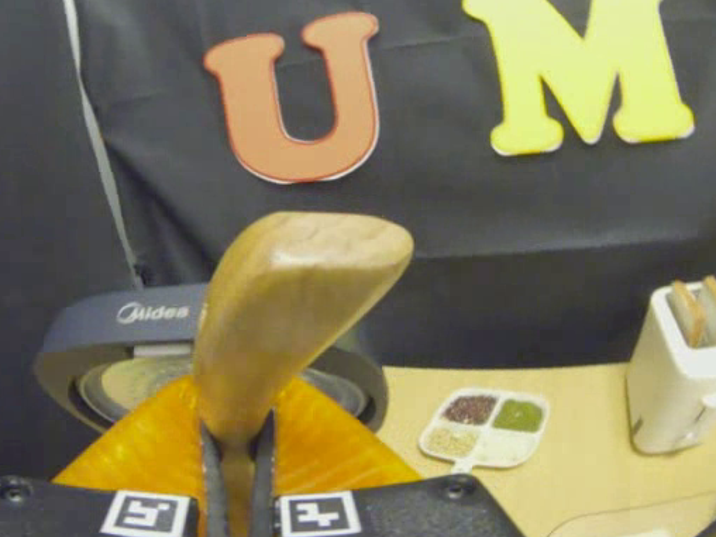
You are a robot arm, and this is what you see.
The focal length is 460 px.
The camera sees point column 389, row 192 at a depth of 76 cm.
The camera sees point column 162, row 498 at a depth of 7 cm.
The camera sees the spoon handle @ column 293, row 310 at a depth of 8 cm.
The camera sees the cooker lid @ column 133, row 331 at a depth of 19 cm.
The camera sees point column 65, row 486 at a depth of 6 cm.
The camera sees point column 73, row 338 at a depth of 19 cm.
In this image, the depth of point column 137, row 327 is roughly 19 cm.
